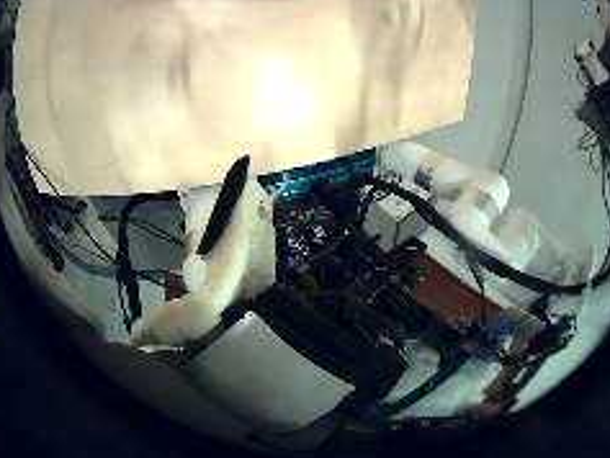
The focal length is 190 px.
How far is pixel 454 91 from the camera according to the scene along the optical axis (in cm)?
38.3

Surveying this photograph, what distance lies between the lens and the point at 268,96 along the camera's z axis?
0.783ft

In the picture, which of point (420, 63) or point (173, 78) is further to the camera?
point (420, 63)

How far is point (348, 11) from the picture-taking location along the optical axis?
0.160 m

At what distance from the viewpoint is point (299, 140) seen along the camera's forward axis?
313 millimetres

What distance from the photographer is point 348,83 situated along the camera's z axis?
261 mm

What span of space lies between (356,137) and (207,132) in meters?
0.276

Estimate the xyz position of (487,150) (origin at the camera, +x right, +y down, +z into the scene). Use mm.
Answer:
(1036, -286, 791)

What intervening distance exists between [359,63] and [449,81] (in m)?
0.359

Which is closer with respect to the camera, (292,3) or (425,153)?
(292,3)

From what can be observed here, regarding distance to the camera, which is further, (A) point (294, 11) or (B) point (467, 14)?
(B) point (467, 14)

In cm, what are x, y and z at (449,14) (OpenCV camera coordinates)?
(37.7, -47.4, 18.6)

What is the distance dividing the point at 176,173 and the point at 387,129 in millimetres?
423

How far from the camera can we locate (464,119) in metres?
0.785

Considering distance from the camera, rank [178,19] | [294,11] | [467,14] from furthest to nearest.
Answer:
[467,14] → [294,11] → [178,19]

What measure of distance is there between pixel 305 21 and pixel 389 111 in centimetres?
26.9

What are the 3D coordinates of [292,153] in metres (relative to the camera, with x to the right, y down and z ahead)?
(-0.024, -0.126, 0.327)

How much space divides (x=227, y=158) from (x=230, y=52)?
0.160m

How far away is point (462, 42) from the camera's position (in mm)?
262

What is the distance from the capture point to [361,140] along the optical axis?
0.366m

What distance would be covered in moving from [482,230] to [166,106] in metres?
0.510

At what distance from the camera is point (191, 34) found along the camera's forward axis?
0.143m

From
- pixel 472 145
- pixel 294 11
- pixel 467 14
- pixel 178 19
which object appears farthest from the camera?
pixel 472 145
